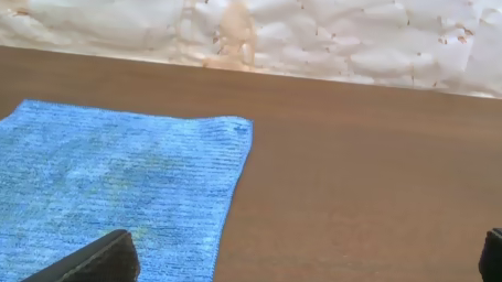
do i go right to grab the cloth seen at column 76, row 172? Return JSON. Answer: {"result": false}
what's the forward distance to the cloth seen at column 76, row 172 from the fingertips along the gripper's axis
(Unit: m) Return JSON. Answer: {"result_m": 0.205}
